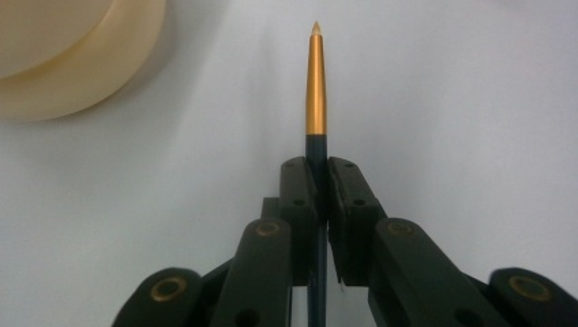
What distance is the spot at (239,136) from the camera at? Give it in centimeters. around 12.7 centimeters
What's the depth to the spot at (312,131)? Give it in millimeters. around 105 millimeters
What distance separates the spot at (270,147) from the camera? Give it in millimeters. around 128 millimeters
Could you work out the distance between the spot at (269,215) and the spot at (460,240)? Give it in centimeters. around 10.3 centimeters
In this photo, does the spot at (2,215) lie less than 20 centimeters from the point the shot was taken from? yes
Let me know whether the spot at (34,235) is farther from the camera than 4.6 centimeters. yes
